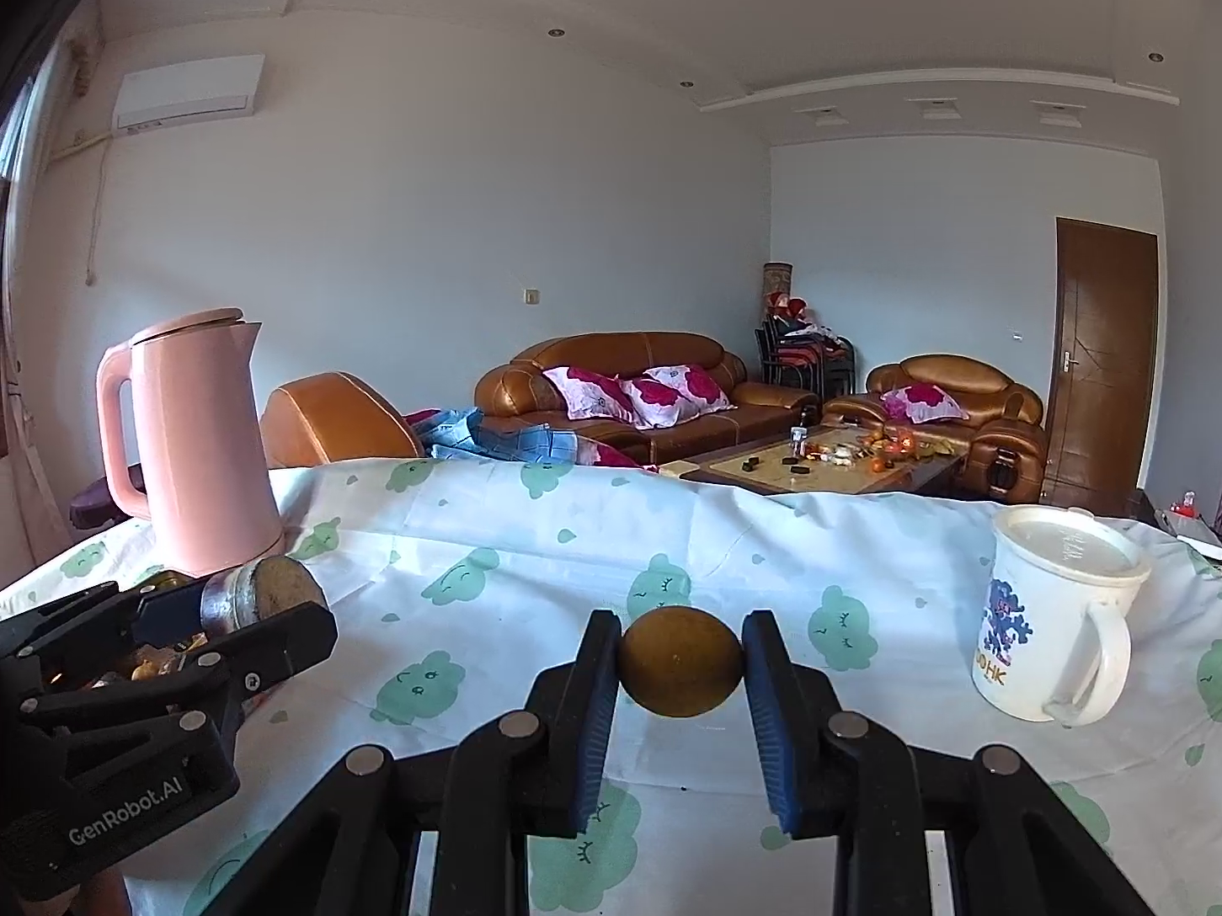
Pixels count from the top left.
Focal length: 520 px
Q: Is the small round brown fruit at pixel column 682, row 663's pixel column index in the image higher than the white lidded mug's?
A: no
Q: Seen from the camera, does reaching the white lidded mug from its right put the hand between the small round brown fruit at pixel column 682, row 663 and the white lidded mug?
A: no
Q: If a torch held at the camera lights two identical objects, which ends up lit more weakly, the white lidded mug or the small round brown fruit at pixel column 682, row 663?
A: the white lidded mug
